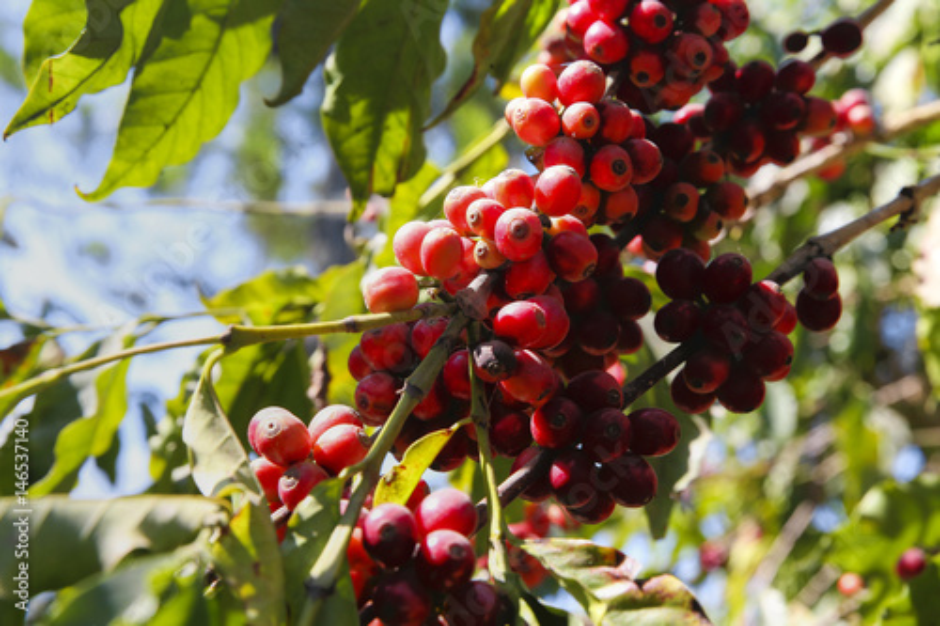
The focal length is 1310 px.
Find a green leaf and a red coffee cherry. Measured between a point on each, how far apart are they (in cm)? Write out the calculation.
Green leaf: pixel (89, 427), depth ≈ 40.2 cm
Red coffee cherry: pixel (279, 437), depth ≈ 29.4 cm
Gap across the image ≈ 7.4 cm
Depth gap = 40.2 - 29.4 = 10.8 cm
Distance = √(gap across the image² + depth gap²) = √(7.4² + 10.8²) = 13.1 cm
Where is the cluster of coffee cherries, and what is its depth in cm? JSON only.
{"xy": [724, 329], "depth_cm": 31.8}
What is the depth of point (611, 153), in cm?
32.6
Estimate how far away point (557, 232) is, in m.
0.318
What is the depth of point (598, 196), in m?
0.337
